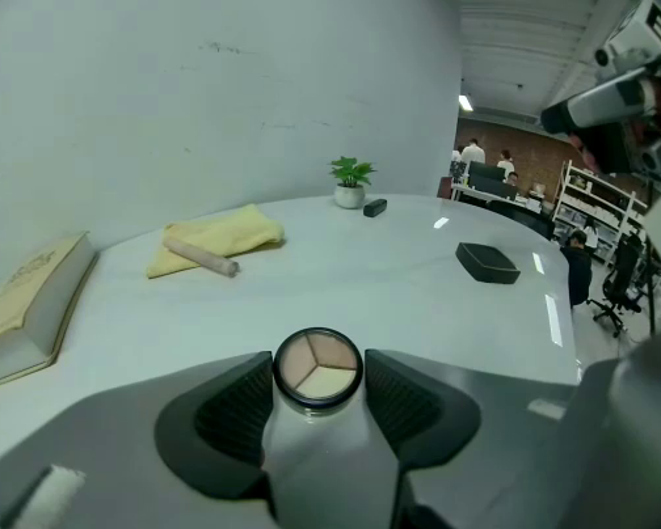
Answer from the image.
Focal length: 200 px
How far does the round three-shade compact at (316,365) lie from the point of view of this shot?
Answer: roughly 10.2 centimeters
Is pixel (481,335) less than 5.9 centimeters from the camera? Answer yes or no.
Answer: no
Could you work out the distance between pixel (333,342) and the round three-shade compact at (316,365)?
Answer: roughly 1.8 centimeters
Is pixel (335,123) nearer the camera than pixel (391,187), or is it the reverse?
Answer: pixel (335,123)
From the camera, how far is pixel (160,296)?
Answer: roughly 15.5 centimeters
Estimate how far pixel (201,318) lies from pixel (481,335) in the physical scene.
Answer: roughly 23.0 centimeters
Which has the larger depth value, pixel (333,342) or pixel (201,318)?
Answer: pixel (201,318)
